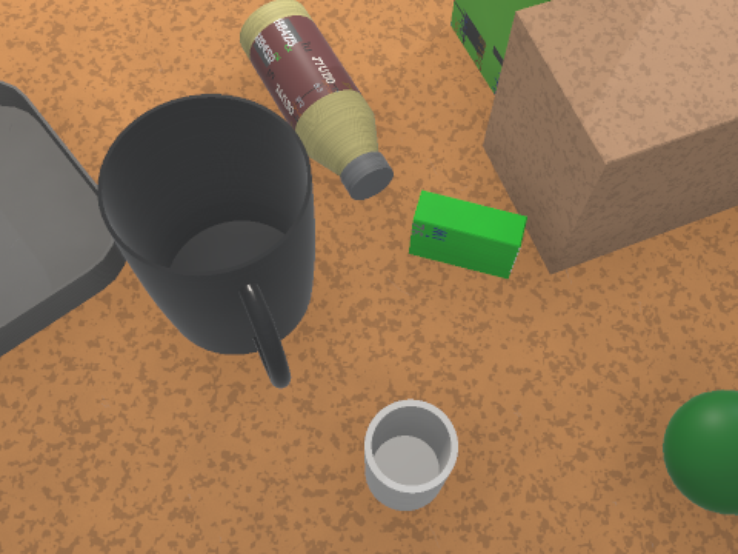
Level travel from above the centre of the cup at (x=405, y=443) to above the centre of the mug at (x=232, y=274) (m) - 0.147m
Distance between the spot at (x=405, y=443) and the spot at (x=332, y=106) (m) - 0.201m
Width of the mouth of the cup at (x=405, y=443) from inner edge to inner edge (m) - 0.039m
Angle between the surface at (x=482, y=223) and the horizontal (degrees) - 0°
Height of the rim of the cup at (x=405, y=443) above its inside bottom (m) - 0.057m
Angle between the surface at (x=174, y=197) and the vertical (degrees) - 3°
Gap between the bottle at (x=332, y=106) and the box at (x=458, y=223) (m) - 0.027m
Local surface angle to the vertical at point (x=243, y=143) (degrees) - 1°
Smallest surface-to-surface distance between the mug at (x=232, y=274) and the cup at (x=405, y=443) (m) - 0.045m
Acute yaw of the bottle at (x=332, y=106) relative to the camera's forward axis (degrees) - 30°
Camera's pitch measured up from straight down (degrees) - 25°
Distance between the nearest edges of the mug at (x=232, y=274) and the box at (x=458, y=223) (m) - 0.057m
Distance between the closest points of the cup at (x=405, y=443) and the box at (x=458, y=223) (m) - 0.106m
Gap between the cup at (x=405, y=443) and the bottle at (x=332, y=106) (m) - 0.140m
